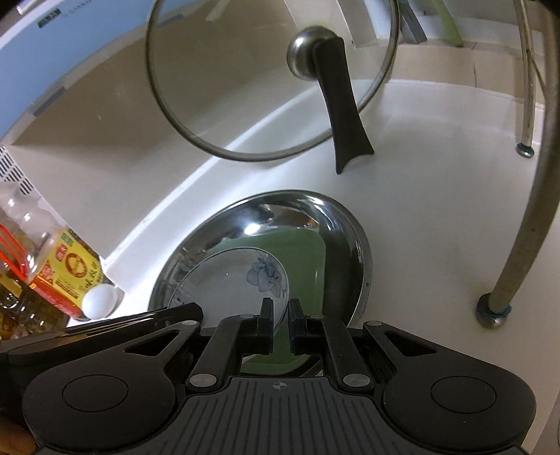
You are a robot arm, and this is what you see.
Input: Which is the more distant of the surface at x=474, y=257 and the surface at x=358, y=48? Use a full sentence.
Output: Measured from the camera, the farther of the surface at x=474, y=257 and the surface at x=358, y=48 is the surface at x=358, y=48.
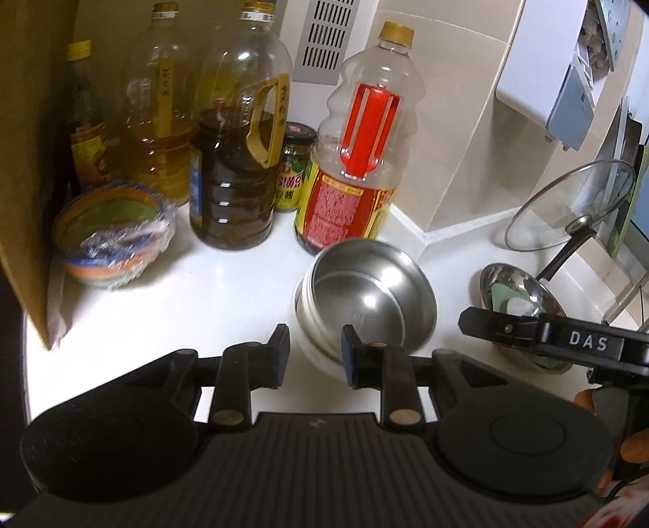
Input: Which is the more distant of the surface at x=231, y=185 and the surface at x=469, y=431? Use a full sentence.
Output: Measured from the camera, the farther of the surface at x=231, y=185 and the surface at x=469, y=431 is the surface at x=231, y=185.
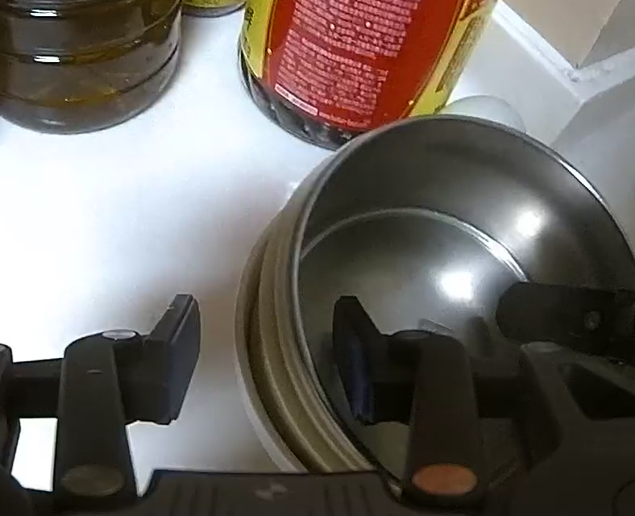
Input: Which is the more distant of the surface at x=445, y=87 and the surface at x=31, y=267? Use a full sentence.
Output: Measured from the camera, the farther of the surface at x=445, y=87 and the surface at x=31, y=267 is the surface at x=445, y=87.
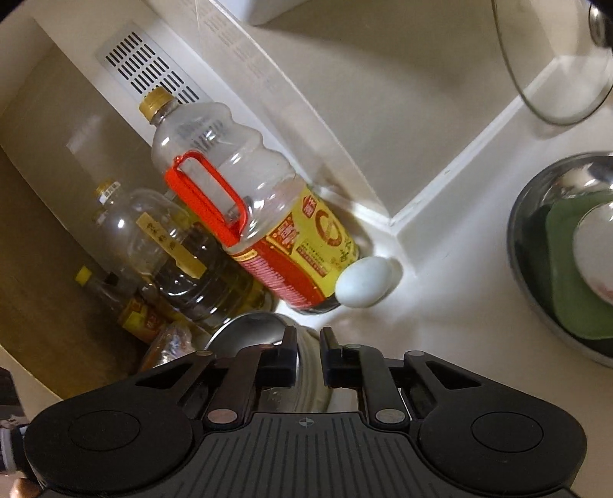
Input: Which is the more distant of the surface at x=124, y=338 and the surface at x=129, y=105? Use a full sentence.
Output: Measured from the camera, the farther of the surface at x=124, y=338 and the surface at x=129, y=105 is the surface at x=124, y=338.
